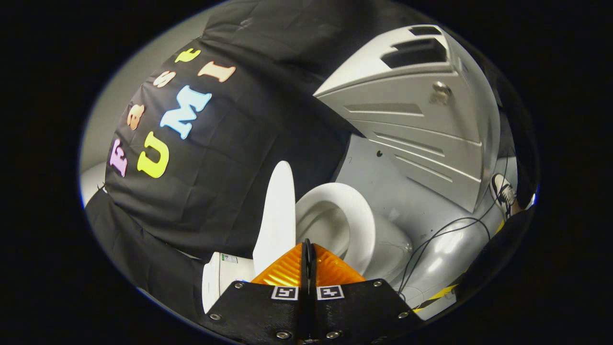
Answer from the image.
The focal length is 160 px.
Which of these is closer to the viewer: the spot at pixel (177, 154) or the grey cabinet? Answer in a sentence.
From the camera's viewpoint, the closer of the spot at pixel (177, 154) and the grey cabinet is the grey cabinet.
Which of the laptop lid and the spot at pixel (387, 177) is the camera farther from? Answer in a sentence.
I can't find the laptop lid in this picture.
